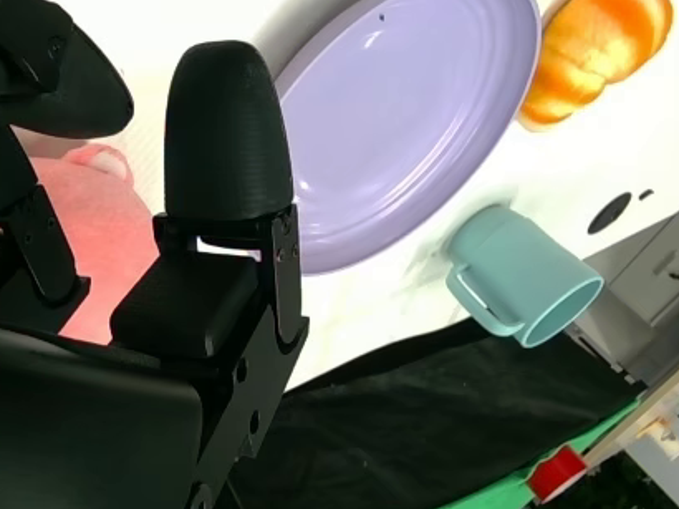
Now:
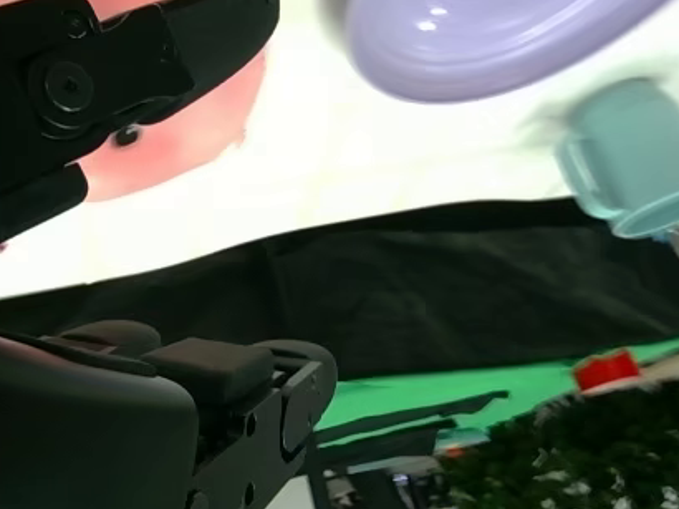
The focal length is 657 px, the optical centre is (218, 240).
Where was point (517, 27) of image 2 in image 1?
[382, 189]
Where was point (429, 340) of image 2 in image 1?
[386, 491]
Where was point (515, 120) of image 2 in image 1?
[403, 265]
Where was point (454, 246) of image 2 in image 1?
[379, 389]
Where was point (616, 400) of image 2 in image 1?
[571, 493]
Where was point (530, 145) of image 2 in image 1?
[422, 282]
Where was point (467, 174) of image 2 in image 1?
[375, 323]
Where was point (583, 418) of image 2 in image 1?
out of view
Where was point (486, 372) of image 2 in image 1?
[449, 507]
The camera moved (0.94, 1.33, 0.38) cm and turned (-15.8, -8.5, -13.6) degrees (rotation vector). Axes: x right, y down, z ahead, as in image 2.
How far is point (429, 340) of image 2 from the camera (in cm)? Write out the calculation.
In image 1: (386, 491)
Lens distortion: small
With the camera's turn undone = (386, 491) rotated by (15.8, 8.5, 13.6) degrees = (436, 348)
Shift in y = 348 - 340 = 8 px, too small to triangulate
Estimated depth: about 89.2 cm
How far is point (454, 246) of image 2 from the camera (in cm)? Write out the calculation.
In image 1: (379, 389)
Lens distortion: small
With the camera's turn undone = (379, 389) rotated by (15.8, 8.5, 13.6) degrees = (460, 255)
Shift in y = 255 - 246 = 9 px, too small to triangulate
Estimated depth: about 93.0 cm
